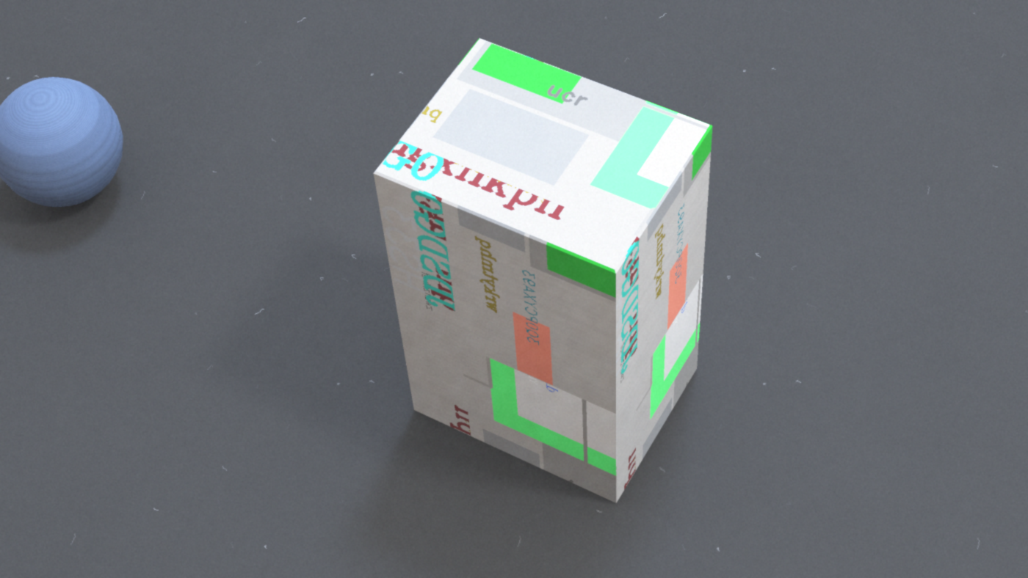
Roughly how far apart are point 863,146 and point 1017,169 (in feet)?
0.22

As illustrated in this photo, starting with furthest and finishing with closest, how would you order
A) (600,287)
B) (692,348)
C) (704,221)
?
(692,348) > (704,221) > (600,287)

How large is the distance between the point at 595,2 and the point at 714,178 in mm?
123

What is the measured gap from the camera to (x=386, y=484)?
2.280ft

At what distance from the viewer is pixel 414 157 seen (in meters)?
0.60

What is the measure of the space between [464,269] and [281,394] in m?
0.14

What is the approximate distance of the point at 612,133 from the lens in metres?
0.60

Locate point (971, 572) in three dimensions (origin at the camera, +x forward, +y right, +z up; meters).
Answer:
(0.660, 0.171, -0.106)

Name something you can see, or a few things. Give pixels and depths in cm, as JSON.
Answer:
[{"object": "ball", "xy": [58, 141], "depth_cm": 74.6}]

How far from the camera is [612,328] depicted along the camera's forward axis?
0.59m

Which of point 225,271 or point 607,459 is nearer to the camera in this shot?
point 607,459

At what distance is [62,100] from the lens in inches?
29.58

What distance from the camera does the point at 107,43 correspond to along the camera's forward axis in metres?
0.85

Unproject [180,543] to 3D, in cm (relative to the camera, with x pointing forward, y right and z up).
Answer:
(68.4, -12.9, -9.9)

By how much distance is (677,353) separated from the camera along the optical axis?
0.68 metres

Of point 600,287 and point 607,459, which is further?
point 607,459

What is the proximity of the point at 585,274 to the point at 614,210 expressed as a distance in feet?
0.08

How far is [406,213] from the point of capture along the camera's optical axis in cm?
60.4
